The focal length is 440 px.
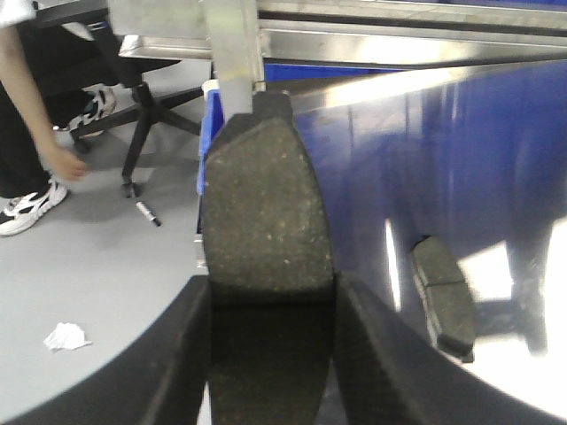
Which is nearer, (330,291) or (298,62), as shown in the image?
(330,291)

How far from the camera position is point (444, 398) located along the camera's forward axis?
0.06 metres

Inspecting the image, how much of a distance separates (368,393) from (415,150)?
1.442 feet

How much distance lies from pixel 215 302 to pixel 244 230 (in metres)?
0.02

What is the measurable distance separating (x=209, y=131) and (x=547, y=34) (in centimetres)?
62.9

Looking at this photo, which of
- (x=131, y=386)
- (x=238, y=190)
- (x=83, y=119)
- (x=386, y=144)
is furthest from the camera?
(x=83, y=119)

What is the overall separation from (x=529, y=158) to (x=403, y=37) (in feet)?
0.74

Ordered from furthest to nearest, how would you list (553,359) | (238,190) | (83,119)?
(83,119)
(553,359)
(238,190)

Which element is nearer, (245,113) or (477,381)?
(477,381)

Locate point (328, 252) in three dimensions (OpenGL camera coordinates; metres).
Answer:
(0.014, -0.016, -0.116)

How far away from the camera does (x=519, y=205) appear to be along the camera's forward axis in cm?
42.5

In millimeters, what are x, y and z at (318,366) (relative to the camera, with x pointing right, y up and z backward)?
(12, -47, -119)

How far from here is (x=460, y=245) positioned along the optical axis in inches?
15.67

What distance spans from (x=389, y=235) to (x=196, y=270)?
39.04 inches

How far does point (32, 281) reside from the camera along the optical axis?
52.94 inches

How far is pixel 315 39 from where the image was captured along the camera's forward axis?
571 millimetres

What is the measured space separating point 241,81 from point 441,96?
0.26 m

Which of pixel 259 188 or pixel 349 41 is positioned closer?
pixel 259 188

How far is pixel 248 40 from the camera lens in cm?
56.1

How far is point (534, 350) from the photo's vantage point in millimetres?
330

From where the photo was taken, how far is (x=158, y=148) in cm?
170.9

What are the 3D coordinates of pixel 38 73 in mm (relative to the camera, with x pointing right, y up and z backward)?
(-676, 347, -1266)

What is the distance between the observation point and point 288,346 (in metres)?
0.12
